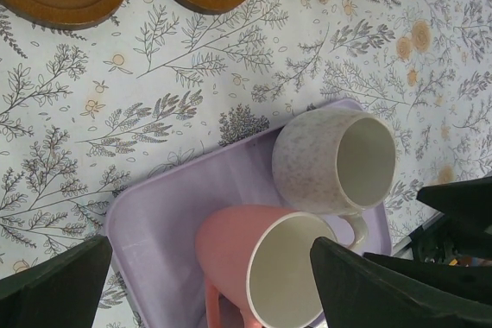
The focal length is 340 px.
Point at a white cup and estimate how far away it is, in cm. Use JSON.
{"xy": [333, 160], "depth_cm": 25.2}
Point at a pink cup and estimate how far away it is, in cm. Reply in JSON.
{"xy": [253, 247], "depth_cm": 20.7}
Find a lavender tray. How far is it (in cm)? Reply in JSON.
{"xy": [155, 218], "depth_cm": 27.9}
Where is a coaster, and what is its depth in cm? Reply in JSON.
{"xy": [65, 9], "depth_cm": 22.7}
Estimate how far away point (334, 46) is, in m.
0.360
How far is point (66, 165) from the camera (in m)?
0.246
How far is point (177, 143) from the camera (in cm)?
28.5
